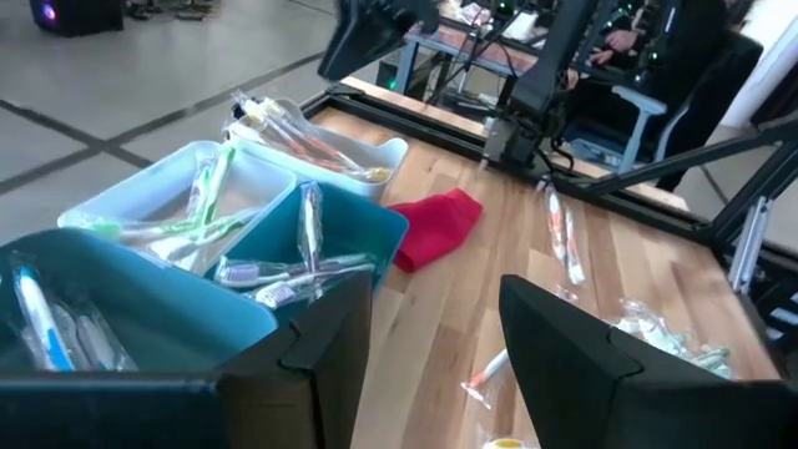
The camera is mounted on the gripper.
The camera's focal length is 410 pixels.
the spot where the white bin seen at (147, 198) is: what camera-relative move (left/right, up/down, forward/back) gets the teal bin seen at (183, 323) there? Answer in cm. No need to be exact. Positive means left and up and forward. (8, 10, 9)
which way does the red cloth seen at (442, 216) need to move to get to the white bin seen at (147, 198)? left or right? left
The toothbrush seen at (48, 338) won't move. To reach it, does the red cloth seen at (442, 216) go up or down in the image? down
To keep away from the toothbrush seen at (48, 338), should the gripper head left or head right? right
Would the fingertips end up short of the toothbrush seen at (48, 338) if the gripper moved forward exactly 6 centimetres? yes
Would the gripper's fingertips be past the red cloth seen at (442, 216) after a 70 centimetres push forward? yes
